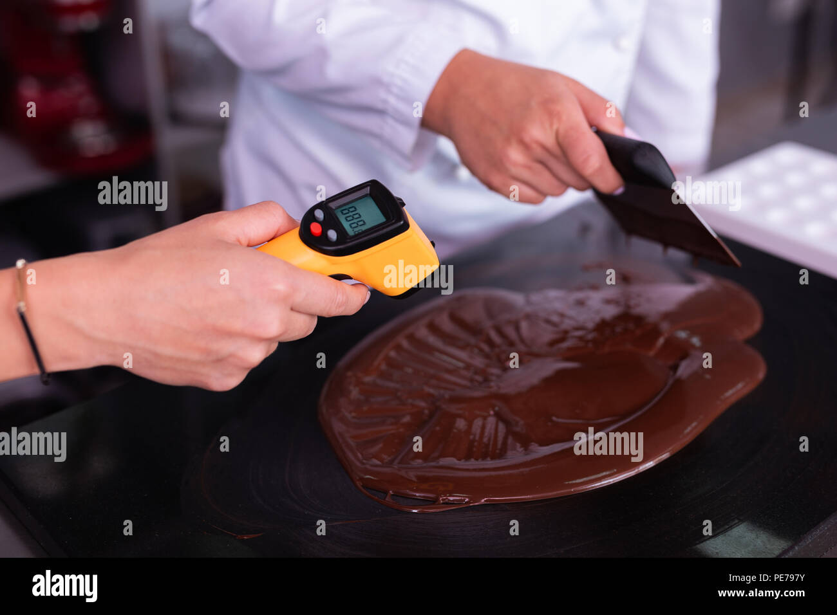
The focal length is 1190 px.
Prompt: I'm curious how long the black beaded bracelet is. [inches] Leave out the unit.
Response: 2.7

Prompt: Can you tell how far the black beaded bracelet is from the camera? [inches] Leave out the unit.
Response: 25.8

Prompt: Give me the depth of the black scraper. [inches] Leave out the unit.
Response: 32.0

